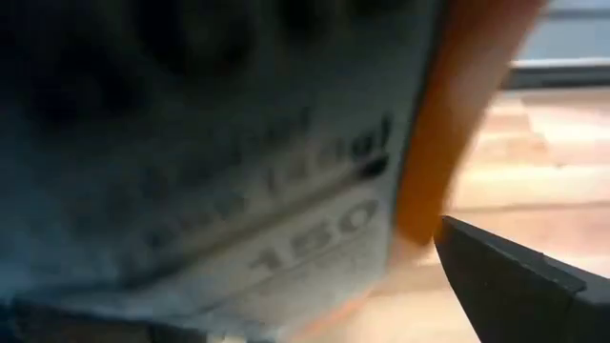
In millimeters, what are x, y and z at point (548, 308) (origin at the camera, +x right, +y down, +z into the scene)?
(49, 27, 62)

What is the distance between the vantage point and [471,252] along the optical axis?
3.36 inches

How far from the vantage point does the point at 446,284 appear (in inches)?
10.31

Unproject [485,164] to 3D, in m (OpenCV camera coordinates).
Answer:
(0.175, -0.010, 0.302)

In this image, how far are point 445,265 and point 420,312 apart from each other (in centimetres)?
18.4

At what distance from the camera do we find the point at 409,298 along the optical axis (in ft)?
0.85

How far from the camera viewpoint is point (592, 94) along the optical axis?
0.33 m

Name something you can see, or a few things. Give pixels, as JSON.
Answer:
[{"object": "cereal", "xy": [220, 181]}]

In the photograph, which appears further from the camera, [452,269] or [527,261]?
[452,269]

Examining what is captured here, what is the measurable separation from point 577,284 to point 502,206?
26.0 centimetres

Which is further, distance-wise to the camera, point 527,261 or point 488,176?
point 488,176

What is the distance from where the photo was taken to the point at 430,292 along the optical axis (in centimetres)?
26.0

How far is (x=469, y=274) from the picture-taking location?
8.7 centimetres

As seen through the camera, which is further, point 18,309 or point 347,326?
point 347,326

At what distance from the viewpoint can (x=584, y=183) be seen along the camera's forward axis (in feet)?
0.96

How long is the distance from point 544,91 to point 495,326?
353mm

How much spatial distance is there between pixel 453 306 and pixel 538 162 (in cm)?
16.8

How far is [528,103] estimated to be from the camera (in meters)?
0.33
